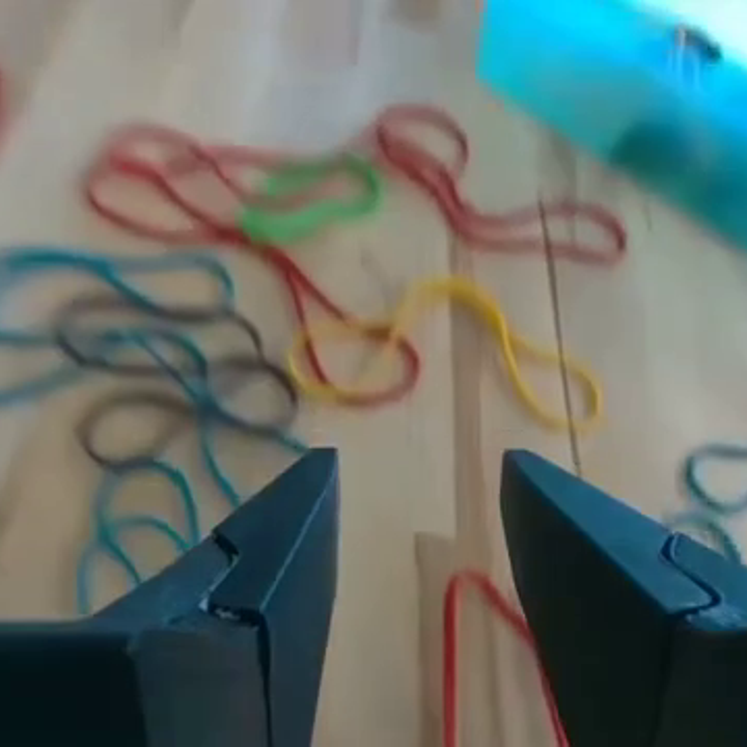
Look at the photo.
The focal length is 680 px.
**Question:** What left-right and up-down translation of the end effector aligns it with the teal bin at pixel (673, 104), leaving depth alone? (Unit: metres) Round it. Use signs: + is right and up.
**Answer:** 0.12, 0.06

**Question:** Given the gripper's current pointing direction, how far ahead of the fingertips is the teal bin? (Unit: metres) Round it.
**Answer:** 0.22

